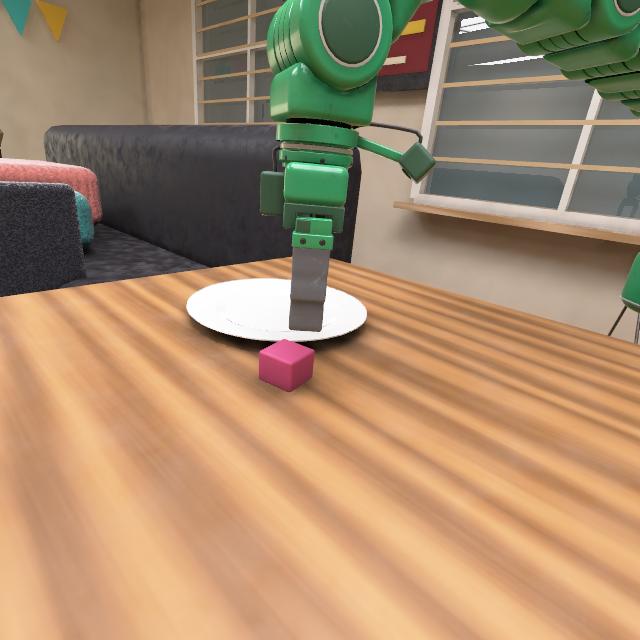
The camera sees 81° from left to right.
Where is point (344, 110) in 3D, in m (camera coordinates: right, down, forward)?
(0.019, -0.160, 0.286)

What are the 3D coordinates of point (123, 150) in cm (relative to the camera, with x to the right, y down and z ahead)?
(-75.1, -64.8, 143.6)

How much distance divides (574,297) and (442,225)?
0.73 metres

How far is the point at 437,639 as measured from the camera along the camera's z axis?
7.21 inches

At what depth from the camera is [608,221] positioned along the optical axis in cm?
150.2

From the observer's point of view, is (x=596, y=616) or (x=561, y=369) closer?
(x=596, y=616)

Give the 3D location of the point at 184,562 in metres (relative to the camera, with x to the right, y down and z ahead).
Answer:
(-0.075, 0.134, 0.207)

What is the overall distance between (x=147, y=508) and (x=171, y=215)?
48.70 inches

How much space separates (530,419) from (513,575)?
18.3cm

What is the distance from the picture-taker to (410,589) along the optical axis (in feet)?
0.67

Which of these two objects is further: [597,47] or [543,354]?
[543,354]

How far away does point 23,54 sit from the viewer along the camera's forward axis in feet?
10.06

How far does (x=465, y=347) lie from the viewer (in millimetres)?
512

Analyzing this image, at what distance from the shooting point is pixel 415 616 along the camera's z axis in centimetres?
19.2

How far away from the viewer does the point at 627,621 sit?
0.20 meters

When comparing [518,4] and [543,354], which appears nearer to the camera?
[518,4]

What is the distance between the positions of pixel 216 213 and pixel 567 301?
5.267ft

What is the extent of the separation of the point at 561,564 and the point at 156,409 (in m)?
0.31

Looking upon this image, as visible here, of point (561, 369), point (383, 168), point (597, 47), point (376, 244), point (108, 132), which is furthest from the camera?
point (376, 244)

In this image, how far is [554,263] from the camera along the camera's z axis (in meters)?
1.75

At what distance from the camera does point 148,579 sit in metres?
0.20

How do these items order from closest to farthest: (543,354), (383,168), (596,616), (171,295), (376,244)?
(596,616) < (543,354) < (171,295) < (383,168) < (376,244)

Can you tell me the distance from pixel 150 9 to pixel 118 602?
464.8 centimetres
